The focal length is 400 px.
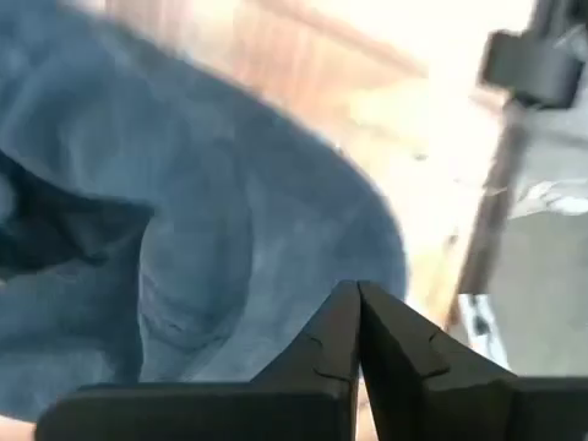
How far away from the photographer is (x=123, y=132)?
142mm

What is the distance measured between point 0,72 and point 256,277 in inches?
4.33

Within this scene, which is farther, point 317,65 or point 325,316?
point 317,65

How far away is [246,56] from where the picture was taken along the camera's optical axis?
0.166m

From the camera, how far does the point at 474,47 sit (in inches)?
7.41

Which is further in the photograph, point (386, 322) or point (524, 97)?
point (524, 97)

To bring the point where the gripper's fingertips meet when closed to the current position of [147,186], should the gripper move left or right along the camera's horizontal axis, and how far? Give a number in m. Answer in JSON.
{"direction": "left", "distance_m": 0.068}

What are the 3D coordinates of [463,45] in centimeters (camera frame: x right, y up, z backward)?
(8.2, 8.4, -18.7)

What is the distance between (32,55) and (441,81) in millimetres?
167

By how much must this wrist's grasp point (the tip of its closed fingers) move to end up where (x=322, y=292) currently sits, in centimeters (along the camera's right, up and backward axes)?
(-0.4, -1.0, -5.7)

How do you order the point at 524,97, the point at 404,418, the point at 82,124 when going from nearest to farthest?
the point at 404,418
the point at 82,124
the point at 524,97

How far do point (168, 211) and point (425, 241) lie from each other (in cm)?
13.0

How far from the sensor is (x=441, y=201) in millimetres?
203

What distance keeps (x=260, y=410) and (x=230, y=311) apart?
0.124 meters

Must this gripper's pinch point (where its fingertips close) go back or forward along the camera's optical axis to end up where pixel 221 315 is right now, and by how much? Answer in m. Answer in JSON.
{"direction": "forward", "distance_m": 0.046}

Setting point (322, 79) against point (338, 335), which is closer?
point (338, 335)

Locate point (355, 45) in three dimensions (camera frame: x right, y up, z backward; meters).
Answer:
(0.028, 0.077, -0.175)

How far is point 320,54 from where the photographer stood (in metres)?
0.172

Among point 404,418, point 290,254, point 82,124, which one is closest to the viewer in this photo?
point 404,418

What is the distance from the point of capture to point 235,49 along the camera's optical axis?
16.4 centimetres

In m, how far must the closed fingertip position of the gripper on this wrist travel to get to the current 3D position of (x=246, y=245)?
0.062

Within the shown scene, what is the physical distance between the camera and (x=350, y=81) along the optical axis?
17.8cm

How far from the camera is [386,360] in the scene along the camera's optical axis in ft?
0.240

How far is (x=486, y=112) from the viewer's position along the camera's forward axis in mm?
197

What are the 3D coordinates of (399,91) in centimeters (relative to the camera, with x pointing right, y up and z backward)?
(5.0, 6.1, -18.5)

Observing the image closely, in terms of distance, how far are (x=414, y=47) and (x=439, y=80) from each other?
0.020 metres

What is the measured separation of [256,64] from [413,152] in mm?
85
